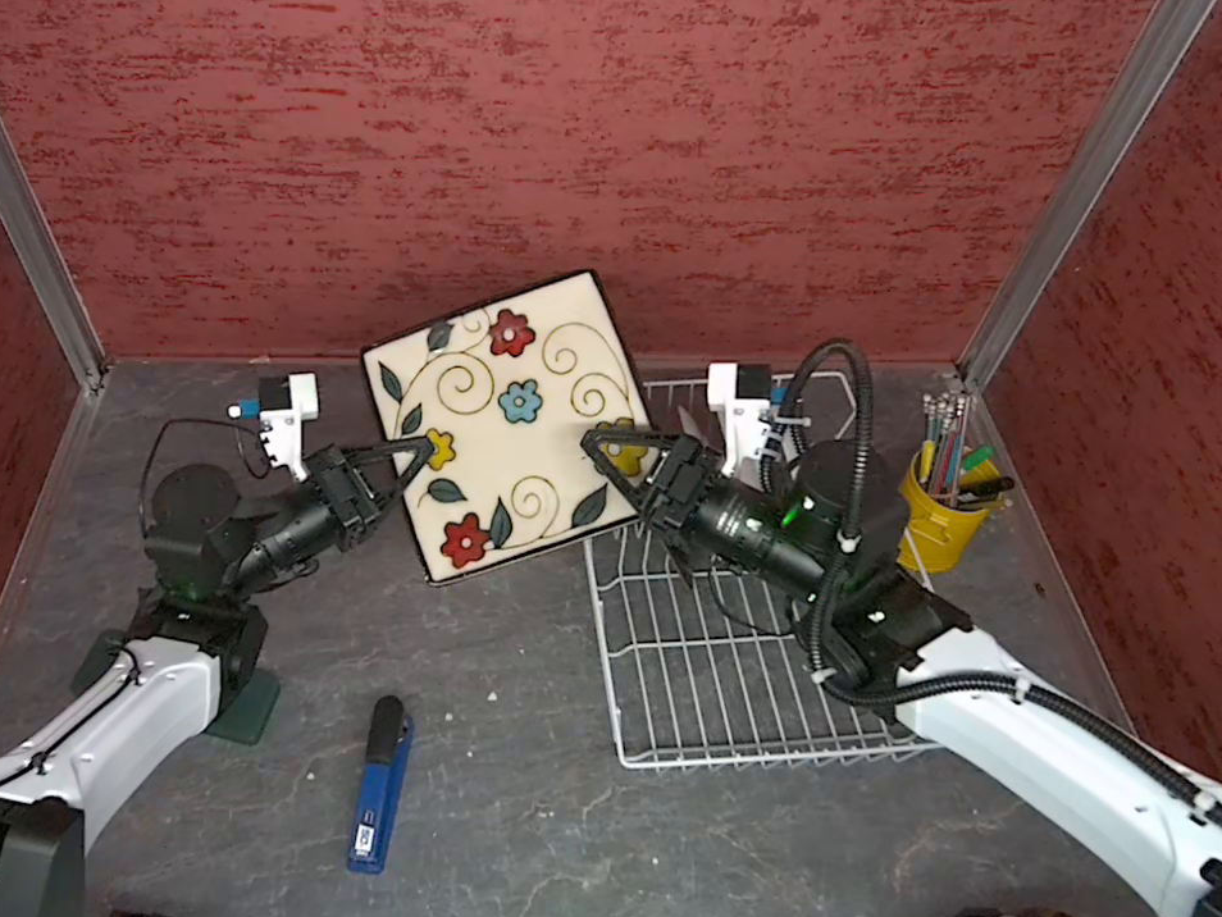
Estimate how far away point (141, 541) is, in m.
0.611
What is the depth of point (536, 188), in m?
1.065
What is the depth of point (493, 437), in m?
0.759
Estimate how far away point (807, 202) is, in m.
1.091
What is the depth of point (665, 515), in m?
0.649
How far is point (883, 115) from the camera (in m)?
1.003
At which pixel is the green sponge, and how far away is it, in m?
(249, 729), 0.905 m
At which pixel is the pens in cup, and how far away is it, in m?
(953, 470), 0.999 m
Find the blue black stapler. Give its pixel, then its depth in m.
(387, 752), 0.855 m
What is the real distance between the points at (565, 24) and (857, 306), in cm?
55.1
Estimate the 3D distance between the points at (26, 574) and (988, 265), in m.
1.231
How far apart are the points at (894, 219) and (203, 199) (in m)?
0.824
